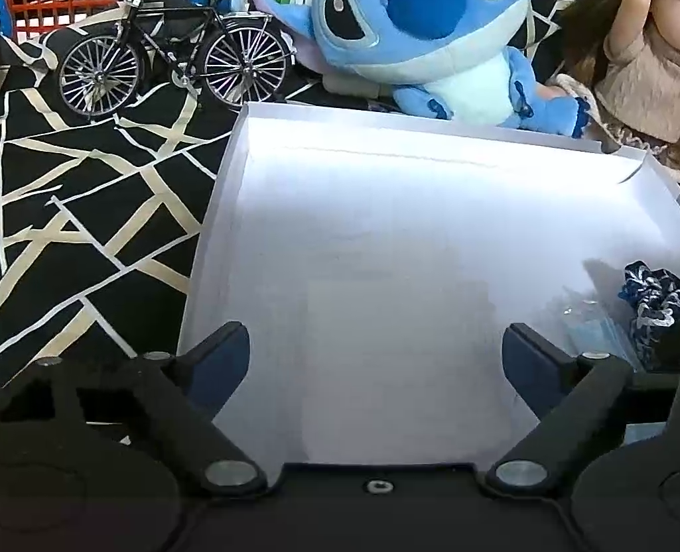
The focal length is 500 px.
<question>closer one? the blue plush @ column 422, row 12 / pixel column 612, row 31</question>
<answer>It's the blue plush @ column 422, row 12.</answer>
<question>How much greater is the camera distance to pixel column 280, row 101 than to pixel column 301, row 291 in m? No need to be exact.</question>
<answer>Looks like 0.14 meters.</answer>
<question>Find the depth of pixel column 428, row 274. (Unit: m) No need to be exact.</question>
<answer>0.25 meters, roughly.</answer>
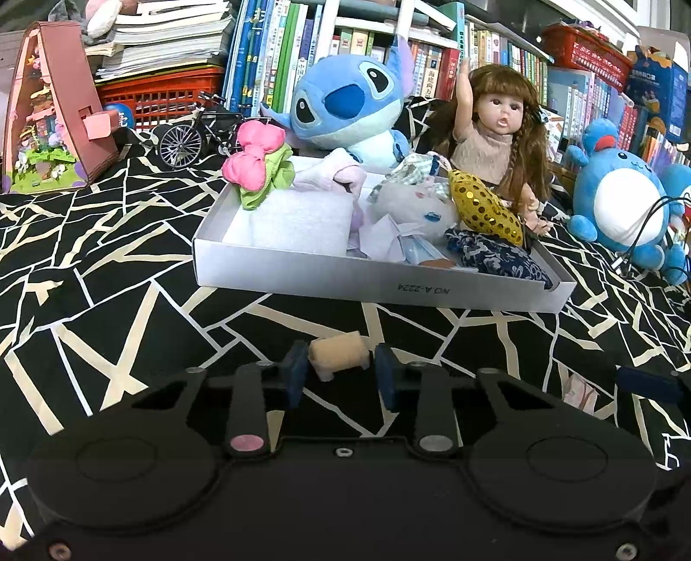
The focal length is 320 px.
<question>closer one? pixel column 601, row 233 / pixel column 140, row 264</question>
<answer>It's pixel column 140, row 264.</answer>
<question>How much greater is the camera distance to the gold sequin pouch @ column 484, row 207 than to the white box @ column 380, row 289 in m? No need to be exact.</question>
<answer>Looks like 0.05 meters.</answer>
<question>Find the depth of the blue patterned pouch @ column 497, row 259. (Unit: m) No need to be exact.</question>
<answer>0.23 meters, roughly.</answer>
